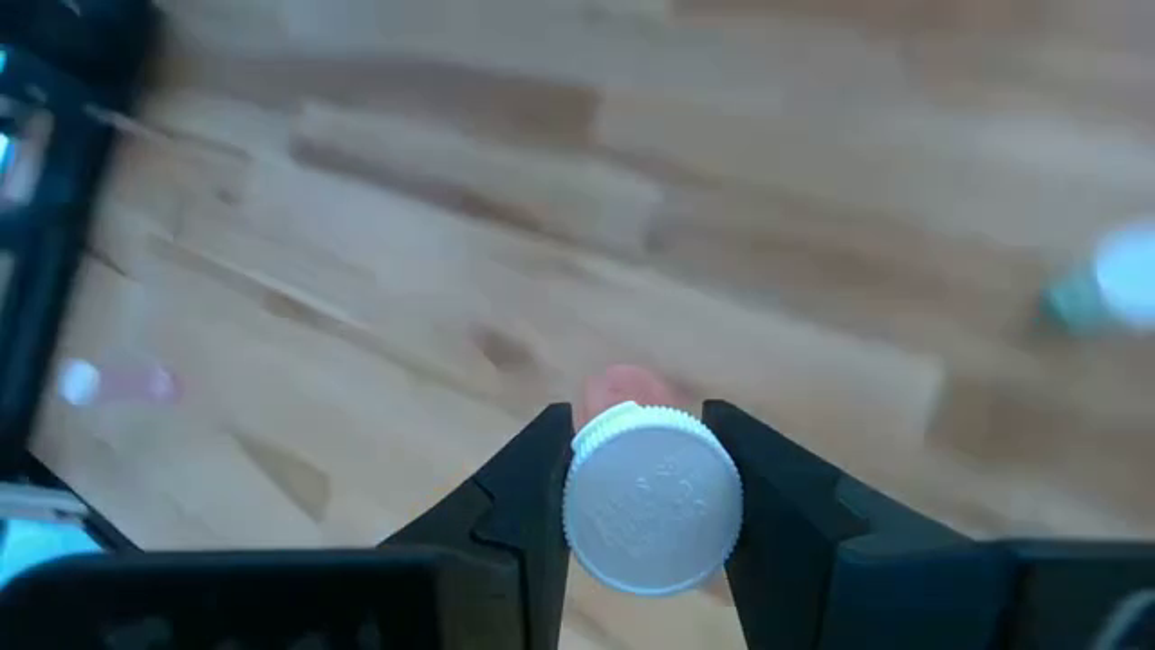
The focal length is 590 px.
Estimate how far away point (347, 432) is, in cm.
36.3
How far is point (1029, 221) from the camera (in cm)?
23.1
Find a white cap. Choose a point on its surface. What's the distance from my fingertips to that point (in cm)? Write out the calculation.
Where the fingertips would meet: pixel (646, 425), depth ≈ 10.9 cm
White cap: pixel (652, 504), depth ≈ 8.3 cm
Ahead = object depth − fingertip depth = 8.3 − 10.9 = -2.6 cm
Right of the fingertips ≈ -0.2 cm
Down from the fingertips ≈ 0.7 cm
Straight-line distance = √(ahead² + right² + down²) = √((-2.6)² + (-0.2)² + 0.7²) = 2.7 cm
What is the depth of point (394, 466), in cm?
34.6
